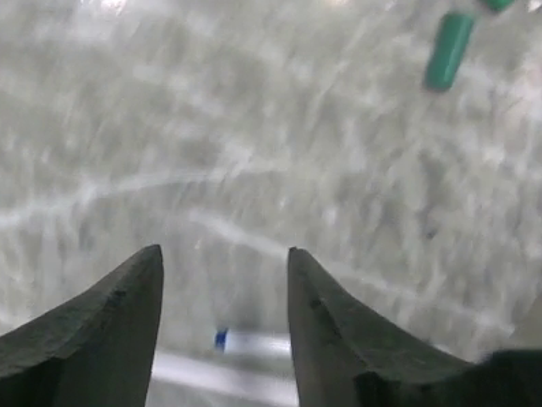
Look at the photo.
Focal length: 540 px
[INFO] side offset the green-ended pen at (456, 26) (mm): 93 to the right
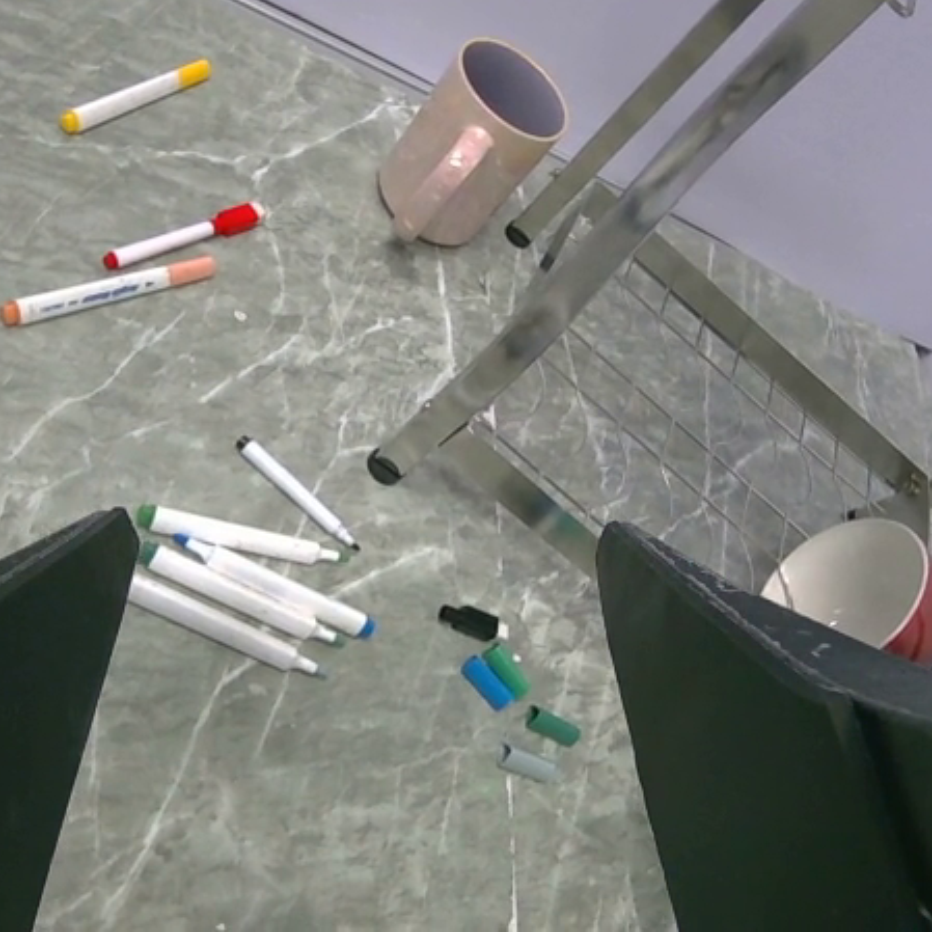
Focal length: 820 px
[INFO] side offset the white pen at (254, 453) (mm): 72 to the left
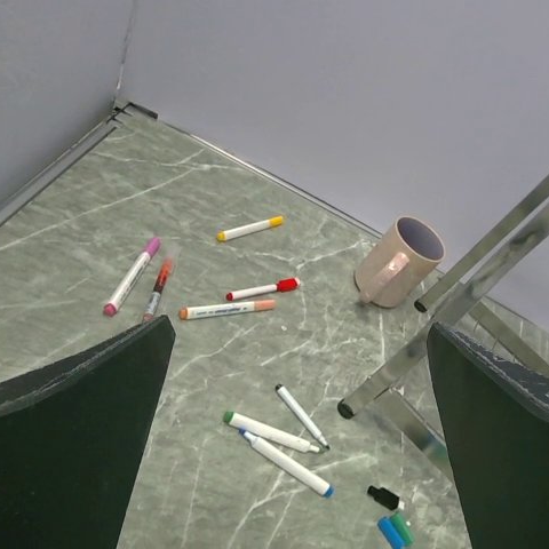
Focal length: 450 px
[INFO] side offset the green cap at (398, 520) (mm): 90 to the right
